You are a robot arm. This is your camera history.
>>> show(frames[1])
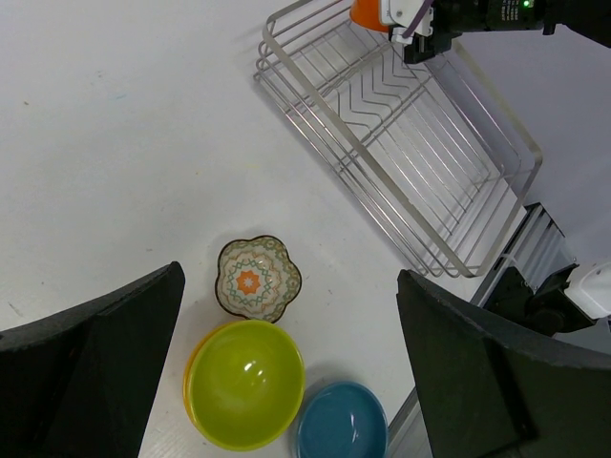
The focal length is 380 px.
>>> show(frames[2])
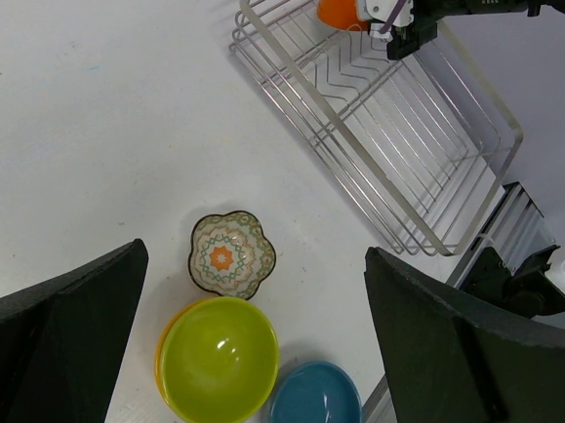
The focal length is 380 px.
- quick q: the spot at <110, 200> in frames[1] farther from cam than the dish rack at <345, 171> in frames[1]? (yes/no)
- No.
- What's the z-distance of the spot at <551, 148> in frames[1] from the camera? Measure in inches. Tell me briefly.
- Somewhere near 26.9 in.
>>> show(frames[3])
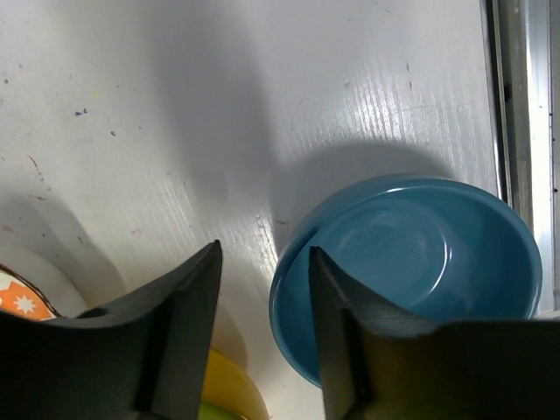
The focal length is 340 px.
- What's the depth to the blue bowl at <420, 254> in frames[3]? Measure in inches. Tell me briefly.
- Depth: 7.0 in.
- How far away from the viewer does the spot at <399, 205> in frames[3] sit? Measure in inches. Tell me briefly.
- It's roughly 6.5 in from the lens.
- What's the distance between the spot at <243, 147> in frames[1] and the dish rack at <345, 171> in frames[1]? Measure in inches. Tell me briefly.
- approx 6.1 in
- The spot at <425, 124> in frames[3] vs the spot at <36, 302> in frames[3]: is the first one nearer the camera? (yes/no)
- Yes.
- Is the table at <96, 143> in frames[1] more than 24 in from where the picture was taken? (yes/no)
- No.
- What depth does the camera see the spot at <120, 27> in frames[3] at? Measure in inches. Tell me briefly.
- Close to 5.6 in.
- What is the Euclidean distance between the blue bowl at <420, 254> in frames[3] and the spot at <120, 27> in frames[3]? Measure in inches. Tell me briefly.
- The distance is about 6.9 in.
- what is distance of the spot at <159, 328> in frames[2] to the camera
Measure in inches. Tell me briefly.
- About 15.3 in from the camera.
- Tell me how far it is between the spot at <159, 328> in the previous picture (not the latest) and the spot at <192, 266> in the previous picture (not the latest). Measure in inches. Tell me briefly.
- Around 2.9 in.
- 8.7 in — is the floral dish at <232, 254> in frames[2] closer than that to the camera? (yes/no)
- No.
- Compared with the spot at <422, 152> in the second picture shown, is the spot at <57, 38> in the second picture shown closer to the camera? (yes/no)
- Yes.
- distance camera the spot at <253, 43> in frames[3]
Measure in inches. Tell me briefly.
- 5.7 in or so.
